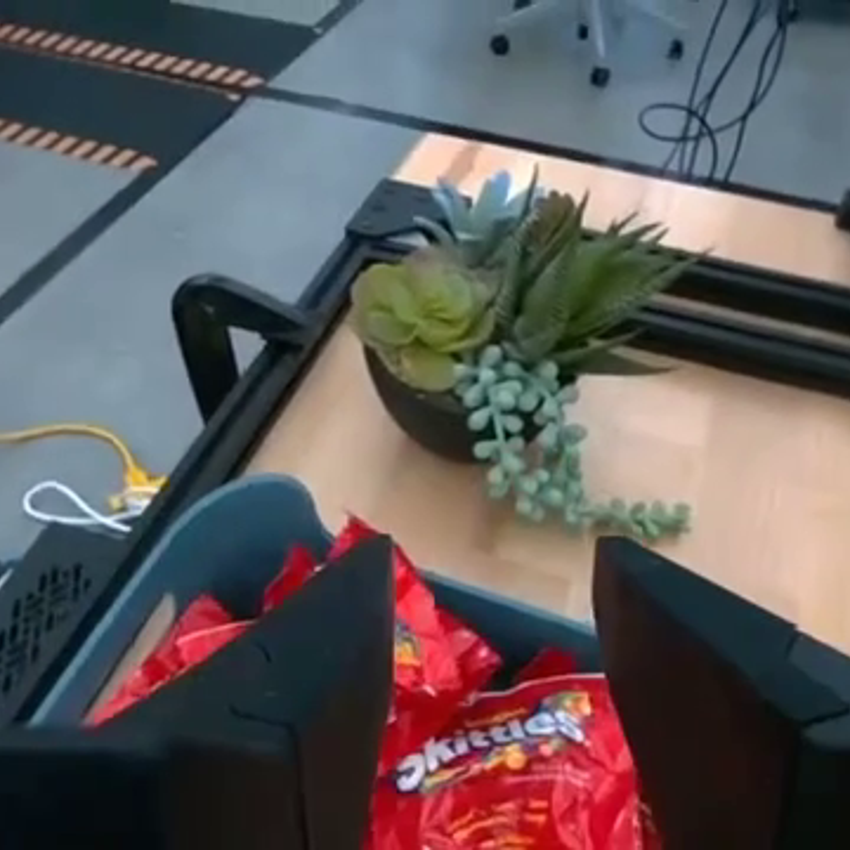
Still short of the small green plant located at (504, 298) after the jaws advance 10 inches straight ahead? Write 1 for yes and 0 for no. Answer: 0
